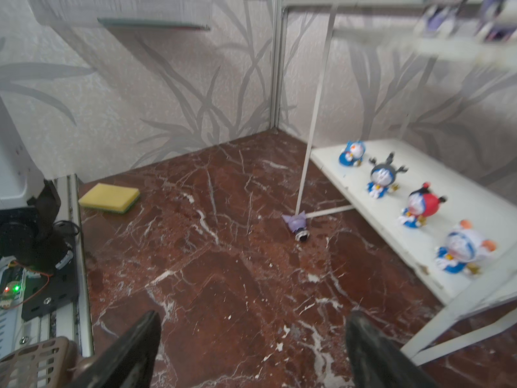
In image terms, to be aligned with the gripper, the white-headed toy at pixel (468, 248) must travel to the left.
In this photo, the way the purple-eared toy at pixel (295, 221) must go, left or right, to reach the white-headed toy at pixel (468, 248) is right.
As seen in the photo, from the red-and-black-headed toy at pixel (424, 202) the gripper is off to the left.
